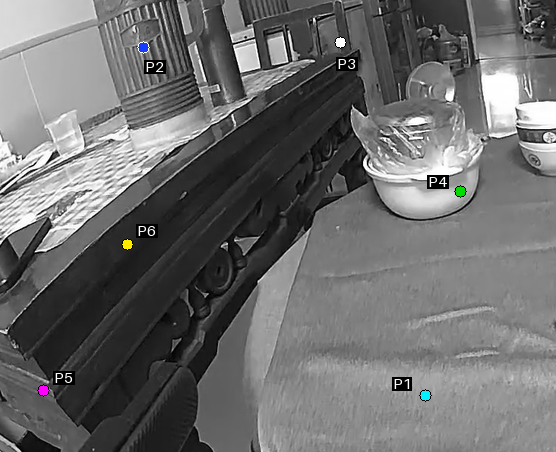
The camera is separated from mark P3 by 1.665 m.
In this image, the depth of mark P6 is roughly 0.451 m.
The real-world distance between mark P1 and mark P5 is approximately 0.347 m.
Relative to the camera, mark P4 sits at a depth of 0.627 m.
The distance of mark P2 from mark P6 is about 0.320 m.
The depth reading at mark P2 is 0.618 m.
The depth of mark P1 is 0.385 m.
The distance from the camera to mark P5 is 0.364 m.
